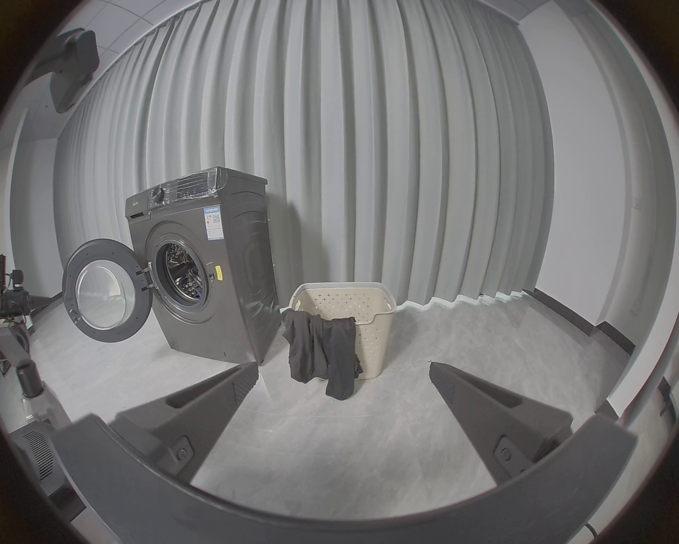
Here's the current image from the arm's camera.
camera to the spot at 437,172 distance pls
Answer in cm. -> Approximately 94.8 centimeters
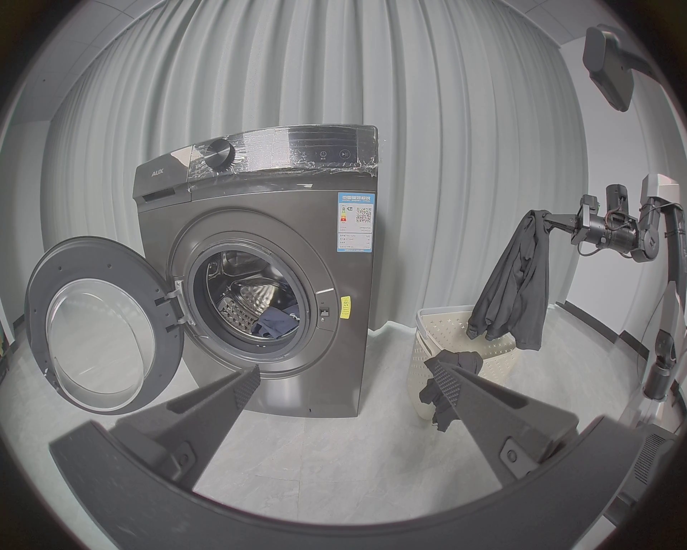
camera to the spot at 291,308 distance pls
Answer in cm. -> Approximately 70.7 centimeters
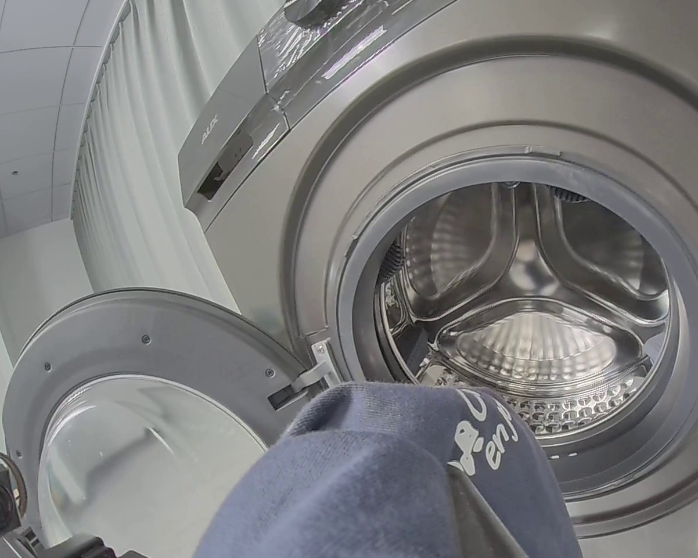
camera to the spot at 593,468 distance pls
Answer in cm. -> Approximately 18.4 centimeters
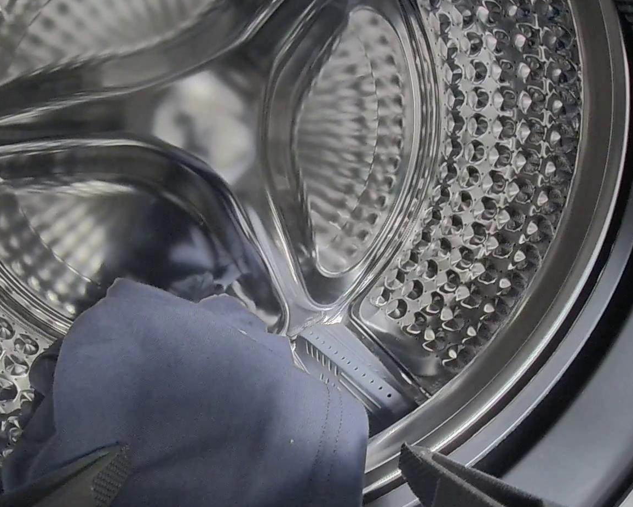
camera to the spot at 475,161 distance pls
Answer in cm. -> Approximately 28.0 centimeters
